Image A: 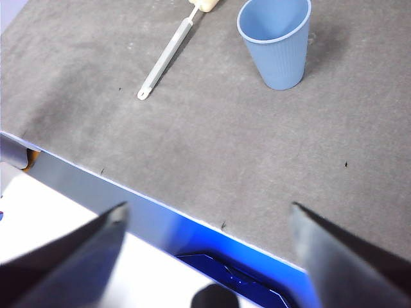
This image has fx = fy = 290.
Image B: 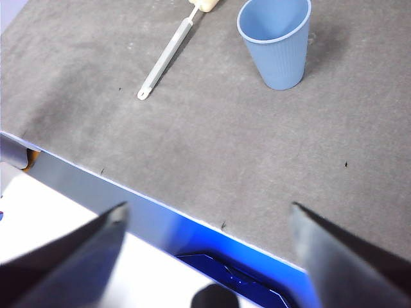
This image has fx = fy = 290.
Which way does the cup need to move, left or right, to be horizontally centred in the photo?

left

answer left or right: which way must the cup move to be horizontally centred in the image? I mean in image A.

left

